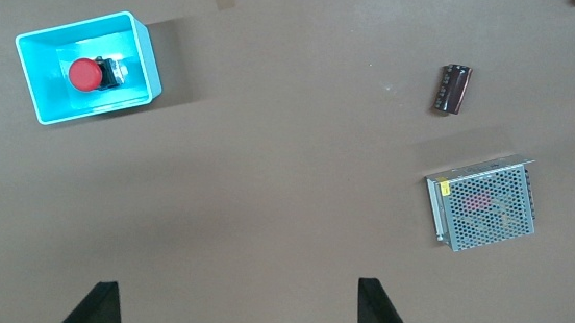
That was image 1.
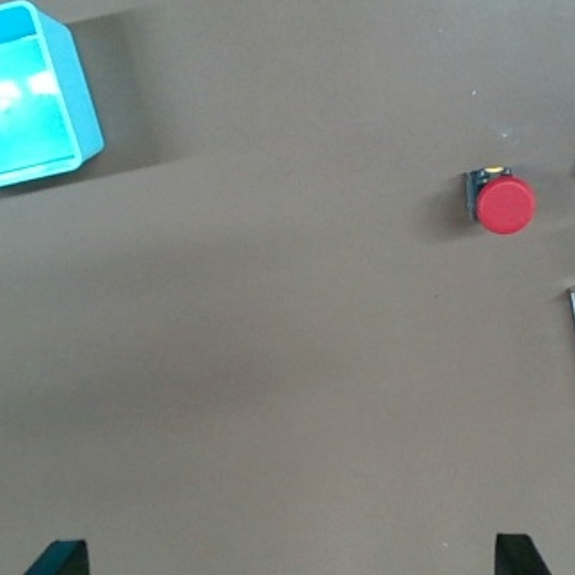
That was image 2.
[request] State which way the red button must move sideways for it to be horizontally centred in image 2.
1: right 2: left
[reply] 2
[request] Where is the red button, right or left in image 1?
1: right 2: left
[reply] 2
